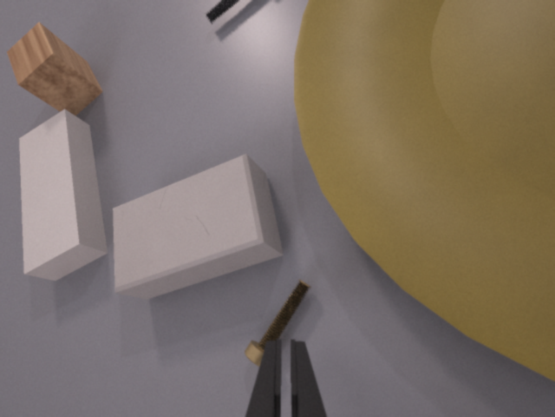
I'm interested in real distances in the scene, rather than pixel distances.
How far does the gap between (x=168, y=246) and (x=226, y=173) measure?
0.032 metres

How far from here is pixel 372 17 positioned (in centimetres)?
15.0

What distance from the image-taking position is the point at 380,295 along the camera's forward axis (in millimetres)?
128

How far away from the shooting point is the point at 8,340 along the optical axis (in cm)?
18.1

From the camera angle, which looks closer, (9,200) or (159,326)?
(159,326)

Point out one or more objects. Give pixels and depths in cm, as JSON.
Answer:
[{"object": "block", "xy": [195, 230], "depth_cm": 13.8}, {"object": "bolt", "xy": [277, 323], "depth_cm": 13.0}]

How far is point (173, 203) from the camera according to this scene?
146mm

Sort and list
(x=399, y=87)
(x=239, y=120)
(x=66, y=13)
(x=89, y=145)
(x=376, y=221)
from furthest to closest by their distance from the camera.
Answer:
1. (x=66, y=13)
2. (x=89, y=145)
3. (x=239, y=120)
4. (x=399, y=87)
5. (x=376, y=221)

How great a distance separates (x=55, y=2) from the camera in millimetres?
265

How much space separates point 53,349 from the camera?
0.558ft

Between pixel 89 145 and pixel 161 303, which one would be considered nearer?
pixel 161 303

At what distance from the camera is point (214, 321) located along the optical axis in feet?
0.480

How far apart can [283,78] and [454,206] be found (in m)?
0.090

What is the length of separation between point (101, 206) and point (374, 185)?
126mm

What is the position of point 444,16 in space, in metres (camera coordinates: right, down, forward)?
(0.060, -0.069, 0.148)

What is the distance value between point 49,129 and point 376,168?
0.516 feet

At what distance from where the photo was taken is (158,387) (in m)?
0.146

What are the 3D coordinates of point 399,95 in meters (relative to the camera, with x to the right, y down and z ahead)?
(0.041, -0.038, 0.139)
